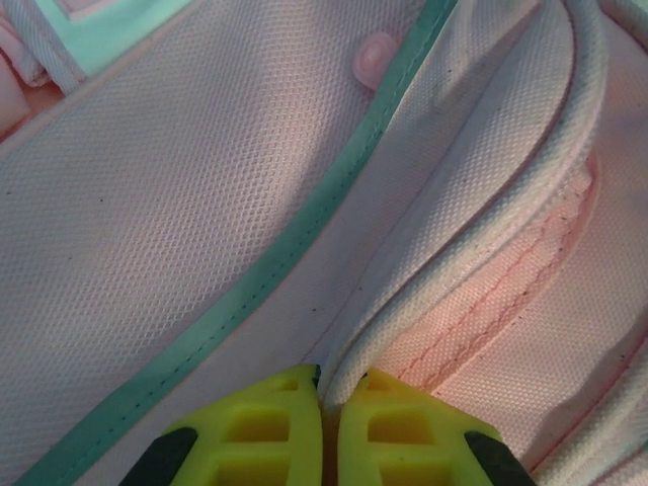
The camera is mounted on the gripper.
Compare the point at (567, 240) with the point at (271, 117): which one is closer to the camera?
The point at (567, 240) is the nearer one.
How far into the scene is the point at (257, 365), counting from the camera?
Approximately 10.2 cm.
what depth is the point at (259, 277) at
It's roughly 10.8 cm from the lens.
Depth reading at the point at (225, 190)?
About 11.3 cm.
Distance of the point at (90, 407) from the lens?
The point at (90, 407) sits about 10.2 cm away.
